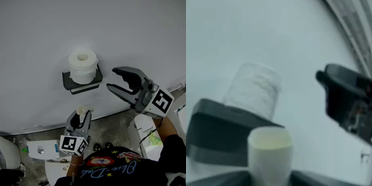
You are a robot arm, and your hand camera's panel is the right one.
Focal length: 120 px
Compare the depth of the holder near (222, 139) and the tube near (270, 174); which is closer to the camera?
tube
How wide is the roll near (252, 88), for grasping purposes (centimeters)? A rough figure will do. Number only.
9
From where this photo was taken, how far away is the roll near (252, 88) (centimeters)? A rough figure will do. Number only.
20
